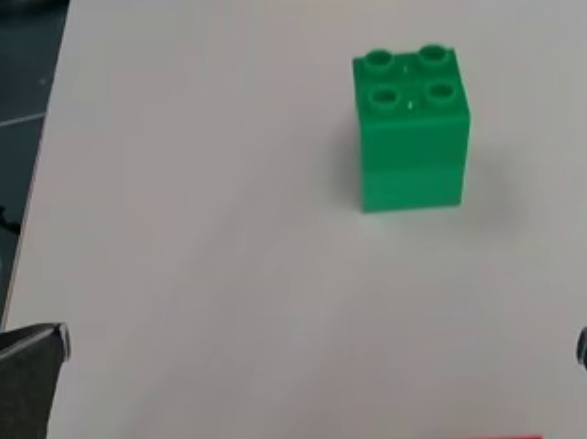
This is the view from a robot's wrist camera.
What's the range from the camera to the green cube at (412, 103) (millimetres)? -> 199
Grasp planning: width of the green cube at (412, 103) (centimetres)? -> 2.8
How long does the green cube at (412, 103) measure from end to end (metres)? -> 0.044
